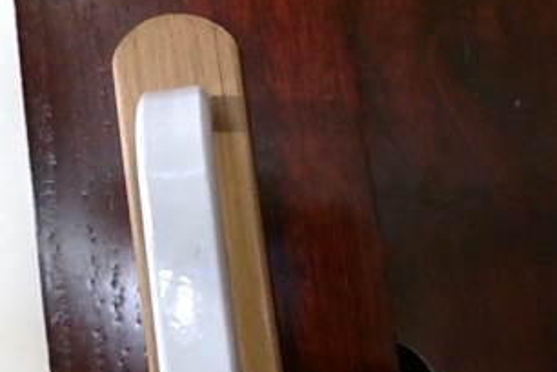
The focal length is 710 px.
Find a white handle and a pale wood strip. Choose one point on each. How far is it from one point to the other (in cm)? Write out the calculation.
White handle: at (197, 332), depth ≈ 12.3 cm
Pale wood strip: at (246, 265), depth ≈ 14.4 cm
Difference in the image plane ≈ 1.2 cm
Depth difference = 14.4 - 12.3 = 2.1 cm
Straight-line distance = √(difference in the image plane² + depth difference²) = √(1.2² + 2.1²) = 2.4 cm
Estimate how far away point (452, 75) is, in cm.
22.3
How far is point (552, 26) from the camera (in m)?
0.22
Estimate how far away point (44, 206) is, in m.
0.17
